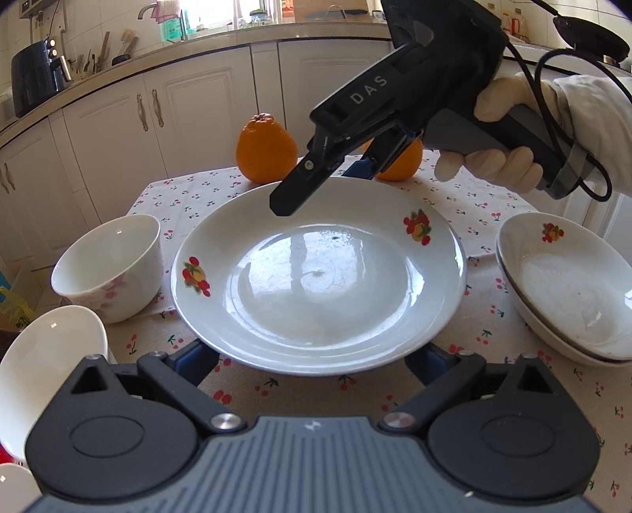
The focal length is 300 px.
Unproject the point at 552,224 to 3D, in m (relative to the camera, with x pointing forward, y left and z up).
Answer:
(0.227, -0.247, 0.042)

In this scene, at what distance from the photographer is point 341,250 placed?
204 millimetres

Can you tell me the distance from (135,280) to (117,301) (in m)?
0.02

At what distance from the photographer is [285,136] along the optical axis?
13.60 inches

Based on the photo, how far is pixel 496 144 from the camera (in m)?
0.15

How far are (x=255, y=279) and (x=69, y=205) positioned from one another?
1278mm

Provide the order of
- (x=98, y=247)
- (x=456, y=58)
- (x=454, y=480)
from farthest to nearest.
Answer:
(x=98, y=247) > (x=456, y=58) > (x=454, y=480)

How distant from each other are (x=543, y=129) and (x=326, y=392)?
22.1cm

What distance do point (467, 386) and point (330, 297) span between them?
11.0 centimetres

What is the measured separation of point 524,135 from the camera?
139 millimetres

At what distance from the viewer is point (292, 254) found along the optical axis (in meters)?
0.20

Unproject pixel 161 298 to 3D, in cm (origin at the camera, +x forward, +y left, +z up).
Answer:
(22.6, 12.8, -2.8)

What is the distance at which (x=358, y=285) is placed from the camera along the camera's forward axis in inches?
7.12

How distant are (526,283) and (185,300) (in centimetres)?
26.4

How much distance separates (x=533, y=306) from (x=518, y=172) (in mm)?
87

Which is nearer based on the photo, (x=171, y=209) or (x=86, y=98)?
(x=171, y=209)

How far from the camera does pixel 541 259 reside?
0.754ft

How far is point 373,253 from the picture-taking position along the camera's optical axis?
199mm

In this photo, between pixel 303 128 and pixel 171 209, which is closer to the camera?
pixel 171 209

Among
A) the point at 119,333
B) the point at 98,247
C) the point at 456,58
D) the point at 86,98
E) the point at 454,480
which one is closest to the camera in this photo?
the point at 454,480

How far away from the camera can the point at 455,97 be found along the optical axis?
0.15 m

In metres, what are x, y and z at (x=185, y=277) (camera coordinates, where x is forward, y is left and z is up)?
(0.157, 0.073, -0.007)

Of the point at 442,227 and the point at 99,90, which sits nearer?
the point at 442,227
